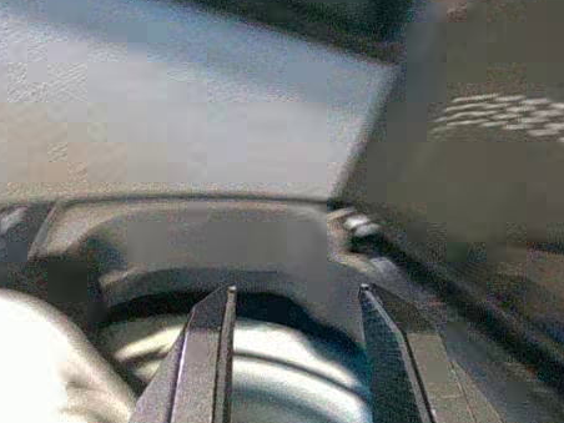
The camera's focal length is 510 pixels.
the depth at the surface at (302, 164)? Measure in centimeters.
64.6 centimeters
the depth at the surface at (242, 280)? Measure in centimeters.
46.3 centimeters
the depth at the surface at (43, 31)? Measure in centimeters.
46.2 centimeters
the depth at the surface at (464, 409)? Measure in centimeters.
7.3 centimeters
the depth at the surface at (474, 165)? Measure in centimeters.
40.9 centimeters
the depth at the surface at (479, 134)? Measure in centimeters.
40.8 centimeters
